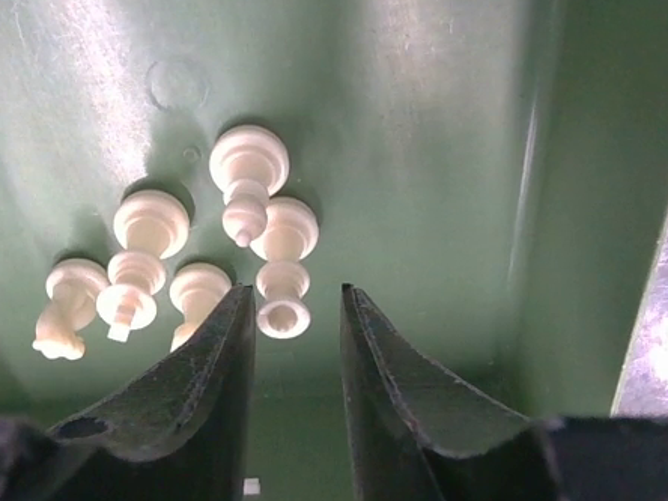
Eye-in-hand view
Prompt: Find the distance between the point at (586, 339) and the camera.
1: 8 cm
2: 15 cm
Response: 2: 15 cm

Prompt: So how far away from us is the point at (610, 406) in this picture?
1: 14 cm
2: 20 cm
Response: 1: 14 cm

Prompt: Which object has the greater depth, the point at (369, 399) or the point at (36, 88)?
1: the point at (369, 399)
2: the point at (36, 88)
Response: 2: the point at (36, 88)

